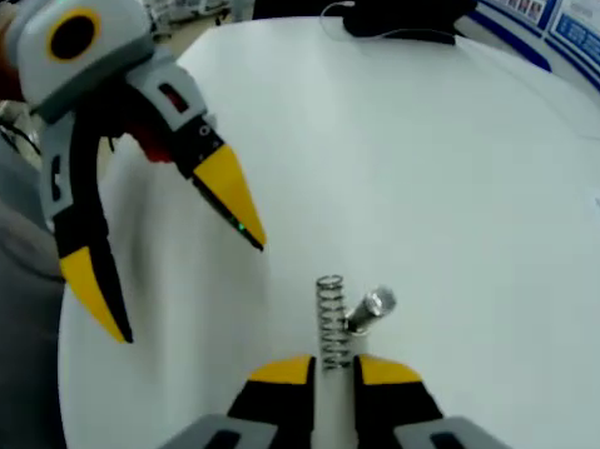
Q1. Estimate the distance that separates the point at (x=447, y=274) and the spring at (x=332, y=322). (in inches)
A1. The point at (x=447, y=274) and the spring at (x=332, y=322) sit about 3.2 inches from each other.

Q2. Estimate the distance that separates the point at (x=485, y=393) and the pin at (x=370, y=309). (in inches)
A2. The point at (x=485, y=393) and the pin at (x=370, y=309) sit about 4.5 inches from each other.

Q3. Estimate the distance that separates the point at (x=169, y=79) and the point at (x=496, y=258). (in inches)
A3. The point at (x=169, y=79) and the point at (x=496, y=258) sit about 9.4 inches from each other.

Q4. Estimate the distance that separates the point at (x=174, y=76) and the point at (x=142, y=184). (in inches)
A4. The point at (x=174, y=76) and the point at (x=142, y=184) sit about 4.7 inches from each other.

Q5. Guess how far the pin at (x=370, y=309) is from the lens. (in inches)
A5. The z-distance from the camera to the pin at (x=370, y=309) is 3.5 inches.

Q6. Does the spring at (x=332, y=322) fall at a range of less than 4 inches from the camera? Reply YES or NO.
A6. NO

Q7. The point at (x=174, y=76) or the point at (x=447, y=274): which one is nearer the camera?
A7. Comparing how far the point at (x=174, y=76) and the point at (x=447, y=274) are from the camera, the nearer is the point at (x=174, y=76).

Q8. Please tell me whether the point at (x=485, y=393) or the point at (x=142, y=184) is farther from the camera.
A8. Of the point at (x=485, y=393) and the point at (x=142, y=184), the one farther from the camera is the point at (x=142, y=184).

